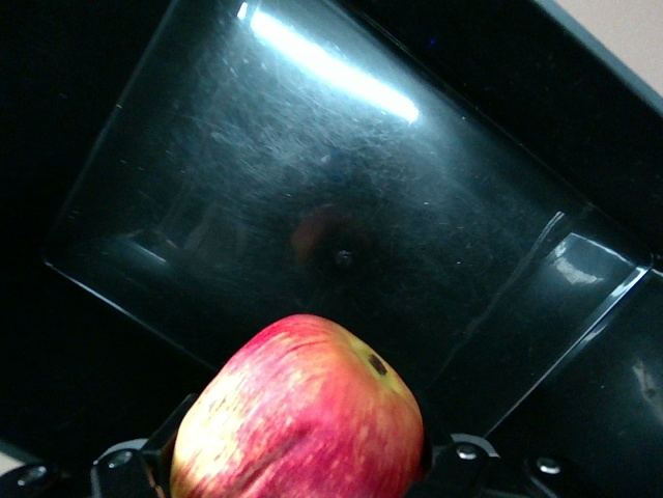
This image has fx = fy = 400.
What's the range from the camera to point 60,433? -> 18.1 centimeters
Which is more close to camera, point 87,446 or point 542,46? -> point 542,46
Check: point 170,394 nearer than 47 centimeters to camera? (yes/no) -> yes
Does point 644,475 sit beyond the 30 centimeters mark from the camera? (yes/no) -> no
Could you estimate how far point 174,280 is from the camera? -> 24.3 centimeters
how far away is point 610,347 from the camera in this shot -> 23.1 centimeters
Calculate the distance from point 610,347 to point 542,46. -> 18.7 centimeters
